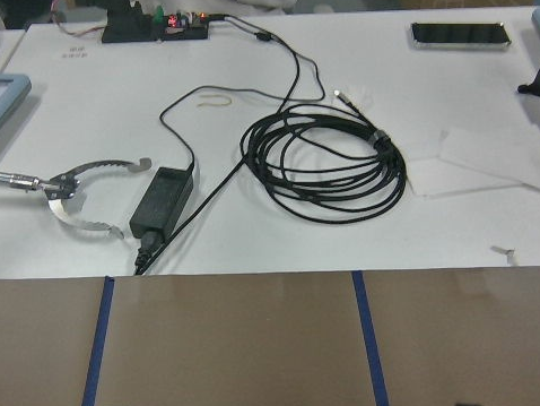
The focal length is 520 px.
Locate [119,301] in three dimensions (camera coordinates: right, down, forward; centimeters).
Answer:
(-14.0, 9.1, 47.9)

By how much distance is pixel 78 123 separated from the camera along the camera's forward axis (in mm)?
798

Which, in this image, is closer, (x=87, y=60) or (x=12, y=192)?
(x=12, y=192)

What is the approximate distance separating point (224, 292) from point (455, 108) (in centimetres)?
50.5

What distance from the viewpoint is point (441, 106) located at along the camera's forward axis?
0.805 meters

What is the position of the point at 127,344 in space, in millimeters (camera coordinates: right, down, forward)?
(-125, 123, 448)

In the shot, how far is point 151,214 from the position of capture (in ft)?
2.036

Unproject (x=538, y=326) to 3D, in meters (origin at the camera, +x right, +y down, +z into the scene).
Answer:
(0.232, 0.107, 0.454)

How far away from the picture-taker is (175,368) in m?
0.432

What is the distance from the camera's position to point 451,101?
0.814 meters

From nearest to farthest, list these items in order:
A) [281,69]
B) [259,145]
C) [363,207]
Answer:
[363,207]
[259,145]
[281,69]

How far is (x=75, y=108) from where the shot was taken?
828 millimetres

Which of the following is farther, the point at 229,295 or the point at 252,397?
the point at 229,295

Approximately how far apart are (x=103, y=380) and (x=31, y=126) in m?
0.510

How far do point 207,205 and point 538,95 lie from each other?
21.03 inches

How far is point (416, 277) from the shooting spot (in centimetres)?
49.2

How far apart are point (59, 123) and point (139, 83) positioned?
0.151 metres

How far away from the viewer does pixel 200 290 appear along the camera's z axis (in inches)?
19.14

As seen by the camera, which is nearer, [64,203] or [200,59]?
[64,203]

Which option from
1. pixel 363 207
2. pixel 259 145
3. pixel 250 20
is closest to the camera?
pixel 363 207

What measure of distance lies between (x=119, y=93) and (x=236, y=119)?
210 millimetres

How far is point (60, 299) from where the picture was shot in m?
0.482

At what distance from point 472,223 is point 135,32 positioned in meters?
0.678
